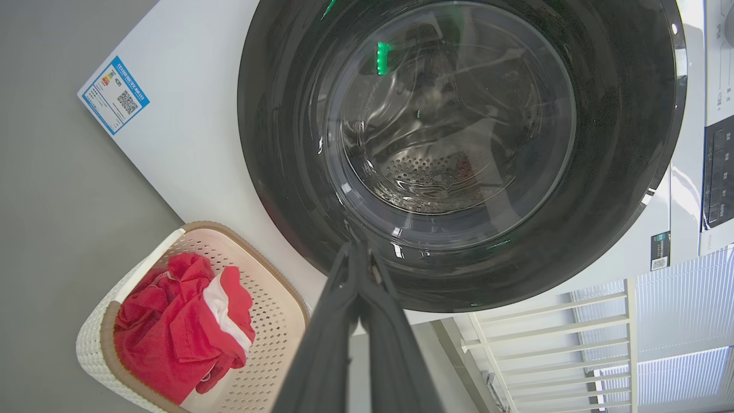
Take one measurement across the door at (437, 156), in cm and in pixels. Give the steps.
Actual span ≈ 44.5 cm
Opposite edges: (243, 156), (671, 156)
Span in the image = 671 - 243 = 428 px
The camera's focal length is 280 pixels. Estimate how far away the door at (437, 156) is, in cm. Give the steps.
Depth = focal length × actual span / span in the image = 280 × 44.5 / 428 = 29.1 cm
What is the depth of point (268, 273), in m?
0.461
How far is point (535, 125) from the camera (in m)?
0.307
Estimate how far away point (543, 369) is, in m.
1.286
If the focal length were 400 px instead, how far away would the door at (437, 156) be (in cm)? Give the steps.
Depth = focal length × actual span / span in the image = 400 × 44.5 / 428 = 41.6 cm
